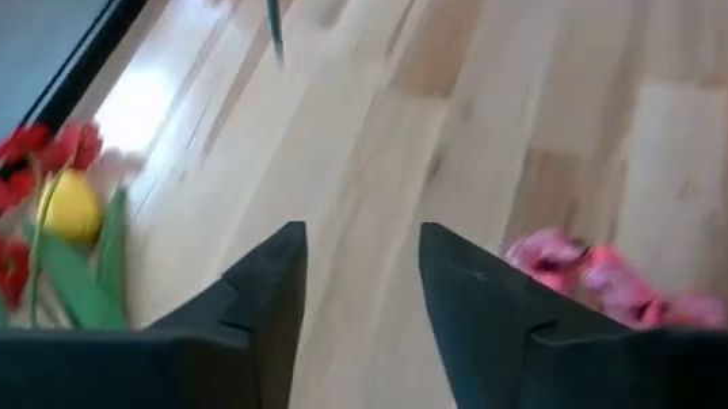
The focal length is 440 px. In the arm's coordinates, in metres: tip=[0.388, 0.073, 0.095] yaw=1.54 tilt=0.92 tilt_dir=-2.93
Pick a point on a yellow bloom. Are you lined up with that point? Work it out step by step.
Yellow bloom: pixel (68, 203)
Where the gripper would land if lowered vertically: (423, 324)
Offset right in the picture ≈ -0.192 m
Offset up in the picture ≈ 0.073 m
Picture right, in the arm's axes = (cos(yaw), sin(yaw)) = (cos(1.54), sin(1.54)) = (0.031, 1.000)
Picture up, in the arm's axes = (-sin(yaw), cos(yaw)) = (-1.000, 0.031)
Move = offset right · picture right + offset up · picture up = -0.192 · (0.031, 1.000) + 0.073 · (-1.000, 0.031) = (-0.079, -0.190) m
Goal = tip + move = (0.388, 0.073) + (-0.079, -0.190) = (0.309, -0.117) m
Length of the move = √((-0.079)² + (-0.190)²) = 0.206 m
Lined up (within 0.02 m)? 0.206 ≥ 0.02, so no
